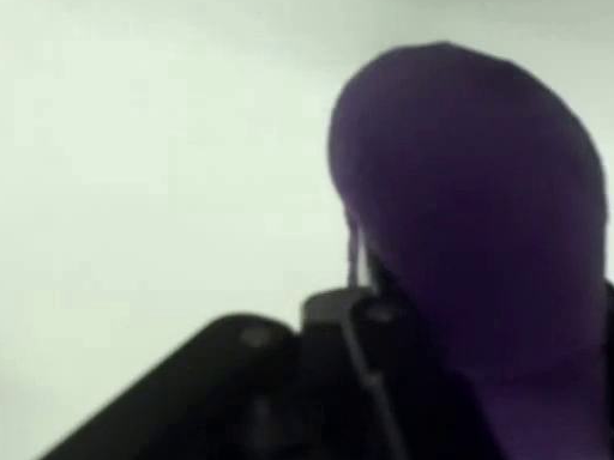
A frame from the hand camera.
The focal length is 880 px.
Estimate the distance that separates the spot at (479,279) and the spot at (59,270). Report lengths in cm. about 20.0 centimetres
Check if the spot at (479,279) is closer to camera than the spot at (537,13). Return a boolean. true
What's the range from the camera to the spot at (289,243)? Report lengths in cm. about 29.2 centimetres
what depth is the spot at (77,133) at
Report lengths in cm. about 27.6 centimetres
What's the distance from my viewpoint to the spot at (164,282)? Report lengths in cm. about 30.3 centimetres
